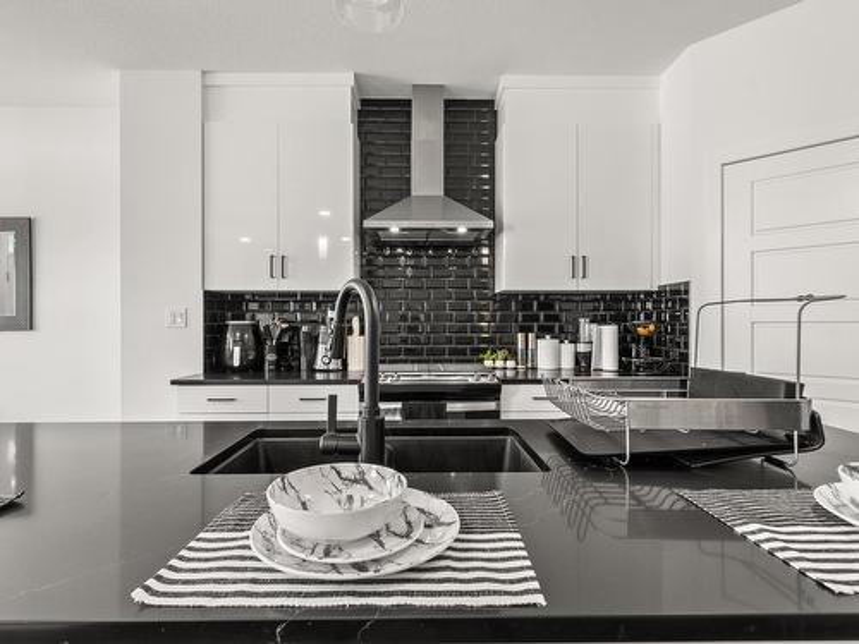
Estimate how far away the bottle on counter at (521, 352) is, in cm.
355.3
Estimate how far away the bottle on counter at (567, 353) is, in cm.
338.9
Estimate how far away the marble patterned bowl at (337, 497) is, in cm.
76.0
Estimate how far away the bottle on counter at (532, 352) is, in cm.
355.1
